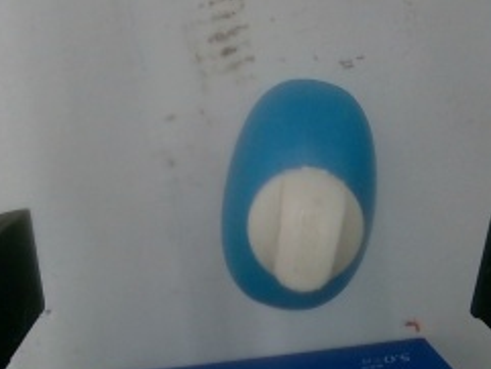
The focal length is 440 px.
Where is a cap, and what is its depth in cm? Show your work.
Pixel: (304, 229)
Opposite edges: (259, 264), (349, 187)
Size in the image = √((349 − 259)² + (264 − 187)²) = 118 px
Real size ≈ 3.4 cm
Distance from the camera = focal length × real size ÷ size in the image = 440 × 3.4 ÷ 118 = 12.7 cm
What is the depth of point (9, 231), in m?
0.08
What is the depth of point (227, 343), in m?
0.33
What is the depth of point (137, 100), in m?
0.31
